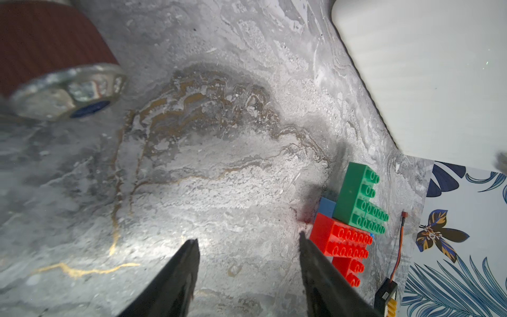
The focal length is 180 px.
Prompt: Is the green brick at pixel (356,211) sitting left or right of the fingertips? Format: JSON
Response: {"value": "right"}

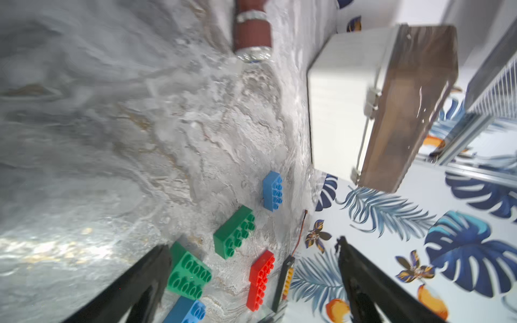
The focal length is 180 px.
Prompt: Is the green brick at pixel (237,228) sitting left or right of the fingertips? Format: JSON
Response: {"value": "left"}

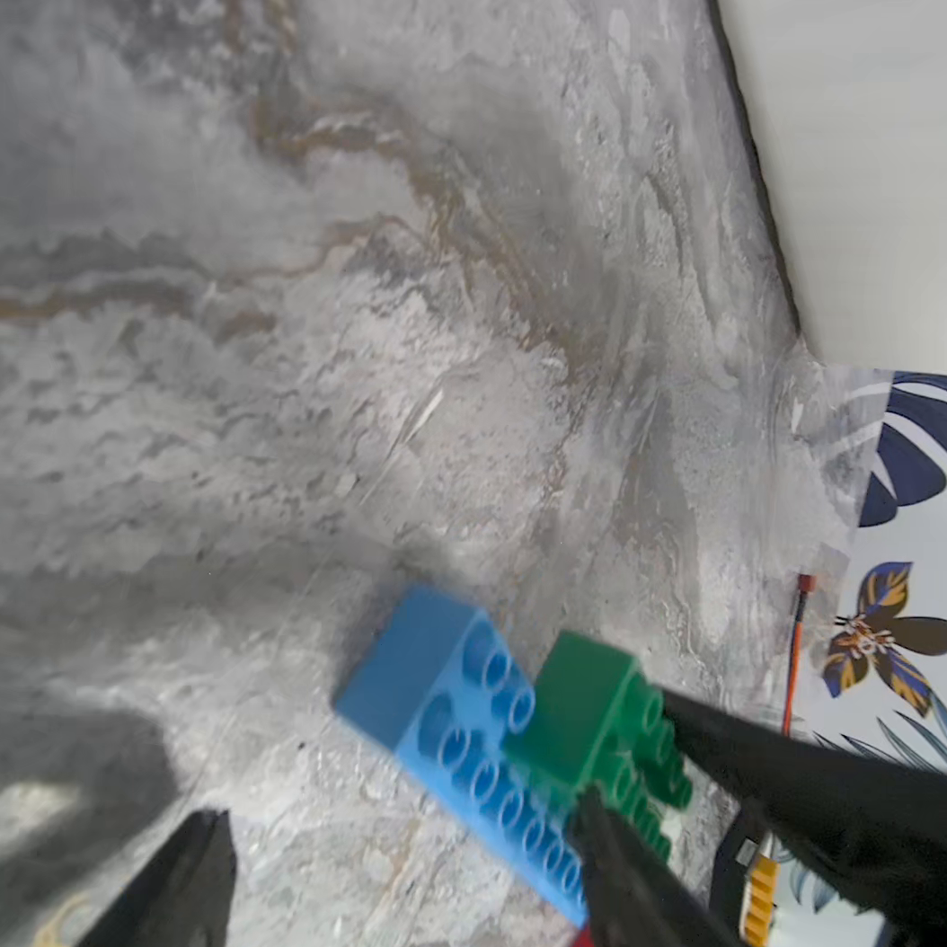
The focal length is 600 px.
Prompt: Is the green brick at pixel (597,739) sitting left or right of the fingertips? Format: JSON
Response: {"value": "right"}

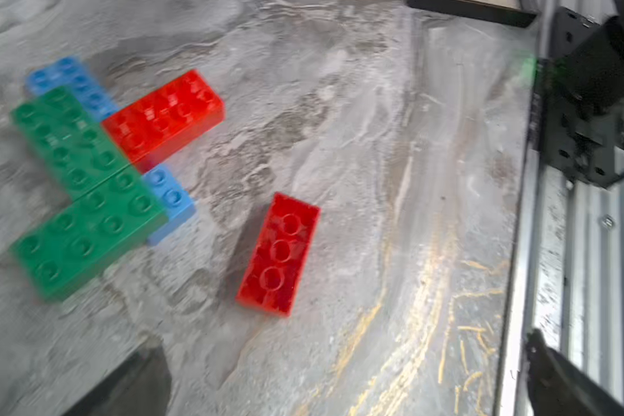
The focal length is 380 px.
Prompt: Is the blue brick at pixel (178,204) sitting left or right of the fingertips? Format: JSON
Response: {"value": "left"}

